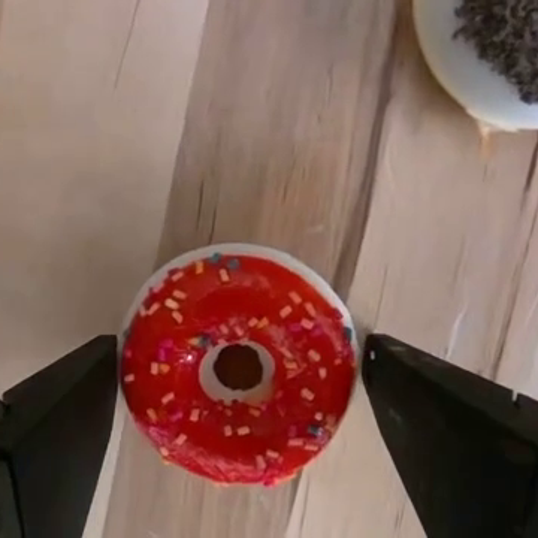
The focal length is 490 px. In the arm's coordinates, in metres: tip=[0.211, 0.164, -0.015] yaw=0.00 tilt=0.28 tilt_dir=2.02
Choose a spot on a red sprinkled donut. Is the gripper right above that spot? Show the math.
Red sprinkled donut: at (238, 366)
Going straight down, the gripper lands at: (245, 353)
Gap right in the image ≈ -0.001 m
Gap up in the image ≈ -0.001 m
Image right, in the arm's axes = (cos(yaw), sin(yaw)) = (cos(0.00), sin(0.00)) = (1.000, 0.000)
Image up, in the arm's axes = (-sin(yaw), cos(yaw)) = (0.000, 1.000)
Move = gap right · image right + gap up · image up = -0.001 · (1.000, 0.000) + (-0.001) · (0.000, 1.000) = (-0.001, -0.001) m
Goal = tip + move = (0.211, 0.164) + (-0.001, -0.001) = (0.210, 0.163) m
Distance to move = √((-0.001)² + (-0.001)²) = 0.001 m
Lined up (within 0.02 m)? 0.001 < 0.02, so yes
